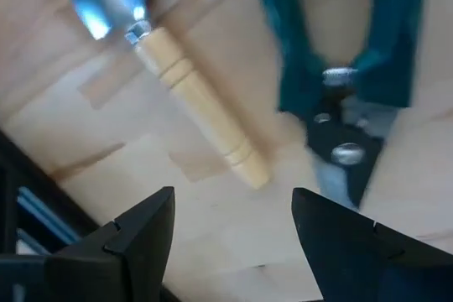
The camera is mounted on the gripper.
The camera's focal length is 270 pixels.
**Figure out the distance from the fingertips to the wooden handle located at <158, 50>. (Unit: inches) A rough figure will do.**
3

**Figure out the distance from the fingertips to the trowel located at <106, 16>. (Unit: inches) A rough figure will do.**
4

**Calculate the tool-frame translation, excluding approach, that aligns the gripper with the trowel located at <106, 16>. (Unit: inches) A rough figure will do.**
2 to the left; 3 up

